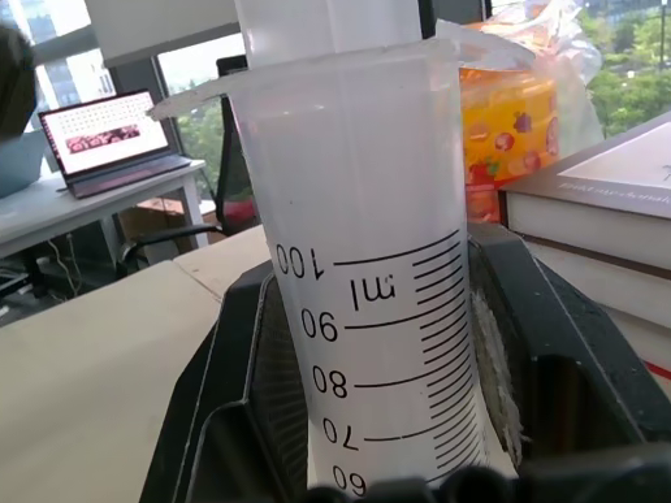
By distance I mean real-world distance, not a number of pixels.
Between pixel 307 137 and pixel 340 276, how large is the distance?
20 millimetres

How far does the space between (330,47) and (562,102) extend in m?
0.324

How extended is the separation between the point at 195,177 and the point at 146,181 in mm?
116

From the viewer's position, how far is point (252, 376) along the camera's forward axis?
65mm

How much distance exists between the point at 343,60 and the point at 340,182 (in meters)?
0.016

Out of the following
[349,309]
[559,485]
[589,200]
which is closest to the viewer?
[559,485]

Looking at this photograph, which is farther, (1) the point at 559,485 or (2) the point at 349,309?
(2) the point at 349,309

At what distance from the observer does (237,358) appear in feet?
0.221

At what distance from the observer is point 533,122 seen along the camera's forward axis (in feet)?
1.126

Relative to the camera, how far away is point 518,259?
75 millimetres

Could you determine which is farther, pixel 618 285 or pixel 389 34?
pixel 618 285

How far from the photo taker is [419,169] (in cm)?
7.0

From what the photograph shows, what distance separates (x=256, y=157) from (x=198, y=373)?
31 mm

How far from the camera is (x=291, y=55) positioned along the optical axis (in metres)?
0.069

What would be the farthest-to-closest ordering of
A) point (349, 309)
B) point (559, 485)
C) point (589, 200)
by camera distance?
1. point (589, 200)
2. point (349, 309)
3. point (559, 485)

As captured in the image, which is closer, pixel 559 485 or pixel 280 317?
pixel 559 485

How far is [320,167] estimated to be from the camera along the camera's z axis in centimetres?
6.9

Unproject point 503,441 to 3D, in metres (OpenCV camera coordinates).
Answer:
(0.023, 0.026, 0.073)

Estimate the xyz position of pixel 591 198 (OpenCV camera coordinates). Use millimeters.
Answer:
(135, -28, 273)

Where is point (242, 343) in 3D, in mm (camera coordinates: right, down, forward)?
(-12, 12, 70)

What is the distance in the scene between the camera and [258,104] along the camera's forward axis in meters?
0.069

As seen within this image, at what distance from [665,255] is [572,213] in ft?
0.163

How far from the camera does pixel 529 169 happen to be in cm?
35.2
